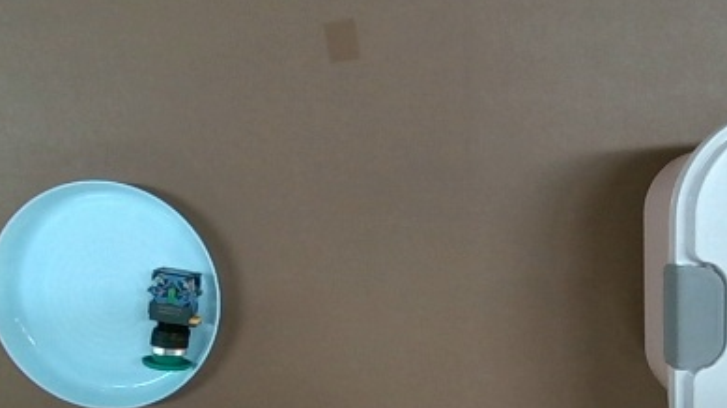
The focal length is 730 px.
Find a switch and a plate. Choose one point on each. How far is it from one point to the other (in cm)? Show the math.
Switch: at (174, 313), depth ≈ 56.2 cm
Plate: at (73, 324), depth ≈ 59.1 cm
Difference across the image ≈ 9.3 cm
Depth difference = 59.1 − 56.2 = 2.9 cm
Total distance = √(difference across the image² + depth difference²) = √(9.3² + 2.9²) = 9.7 cm
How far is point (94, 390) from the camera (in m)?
0.598
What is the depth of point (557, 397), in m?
0.607
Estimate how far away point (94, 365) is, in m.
0.598
